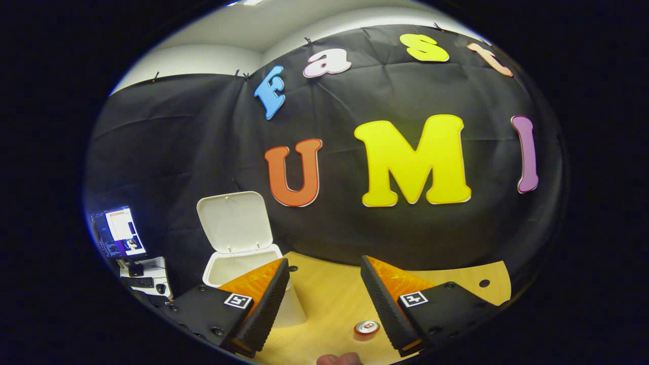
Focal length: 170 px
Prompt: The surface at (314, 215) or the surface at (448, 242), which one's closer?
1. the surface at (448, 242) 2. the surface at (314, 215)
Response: 1

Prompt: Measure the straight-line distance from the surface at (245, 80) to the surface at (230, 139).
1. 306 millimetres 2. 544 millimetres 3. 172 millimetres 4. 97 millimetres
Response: 2

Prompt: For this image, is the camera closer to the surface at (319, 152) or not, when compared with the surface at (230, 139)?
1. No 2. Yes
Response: 2

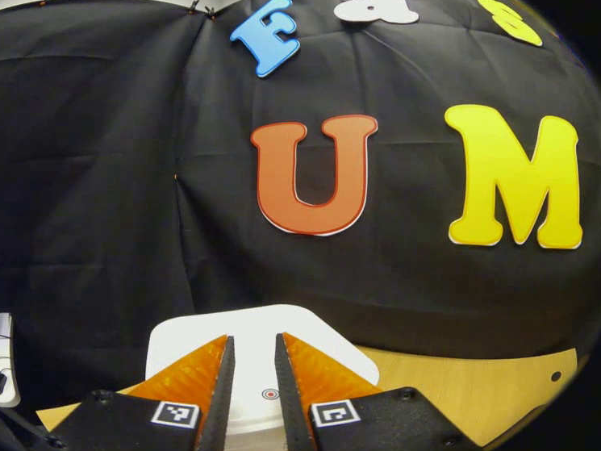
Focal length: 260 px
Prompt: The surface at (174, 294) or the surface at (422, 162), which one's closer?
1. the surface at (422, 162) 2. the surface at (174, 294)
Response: 1

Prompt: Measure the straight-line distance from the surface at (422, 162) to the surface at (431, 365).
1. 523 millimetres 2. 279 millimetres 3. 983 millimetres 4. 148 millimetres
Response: 1

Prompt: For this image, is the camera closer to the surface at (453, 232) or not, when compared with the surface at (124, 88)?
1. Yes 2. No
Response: 1

